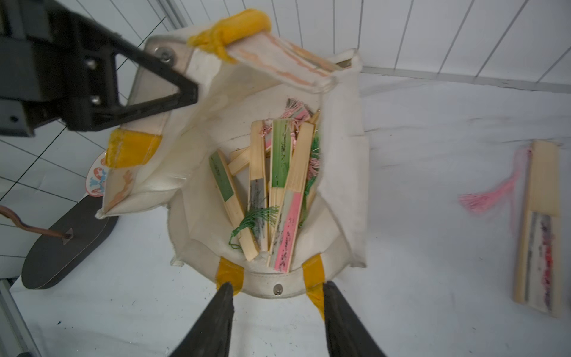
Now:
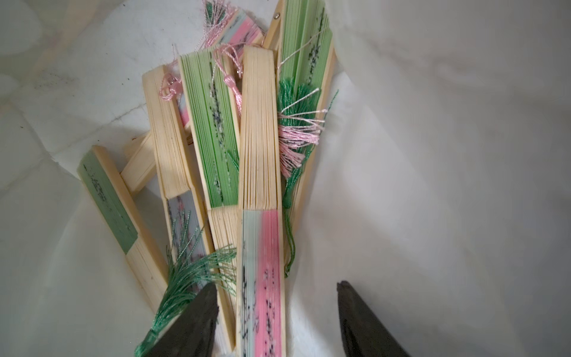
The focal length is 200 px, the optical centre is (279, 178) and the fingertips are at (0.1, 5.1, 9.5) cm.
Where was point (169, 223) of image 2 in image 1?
[249, 191]
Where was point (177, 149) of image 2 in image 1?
[261, 158]
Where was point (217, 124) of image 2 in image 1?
[282, 151]
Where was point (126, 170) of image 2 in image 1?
[230, 164]
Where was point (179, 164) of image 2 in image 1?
[260, 165]
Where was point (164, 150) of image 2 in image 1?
[254, 158]
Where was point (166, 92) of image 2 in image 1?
[261, 132]
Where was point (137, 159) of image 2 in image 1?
[237, 159]
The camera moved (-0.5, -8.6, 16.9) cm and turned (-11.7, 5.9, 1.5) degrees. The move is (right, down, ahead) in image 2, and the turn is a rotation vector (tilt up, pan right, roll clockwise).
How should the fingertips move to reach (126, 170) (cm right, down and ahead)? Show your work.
Same point in image 1: (230, 164)
Lens distortion: small
Without the rotation = (230, 164) rotated by (11.7, -5.9, -1.5) degrees = (204, 122)
Parallax in x = 204 - 126 = 78 px
Pixels from centre = 204 - 279 = -75 px
Depth = (focal length × move right - pixels from centre × move ahead) / parallax = (200 × (-0.5) - (-75) × 16.9) / 78 = (-100 - (-1267.5)) / 78 = 1167.5 / 78 = 15.0 cm
Right of the camera = (x - centre x) × depth / focal length = (126 - 279) × 15.0 / 200 = -11.5 cm
Down from the camera = (y - centre y) × depth / focal length = (170 - 178) × 15.0 / 200 = -0.6 cm
Offset = (right, down, depth) - fingertips = (-11.5, -0.6, 15.0) - (0.1, 5.1, 9.5) = (-11.6, -5.7, 5.5) cm
Between the fingers? no
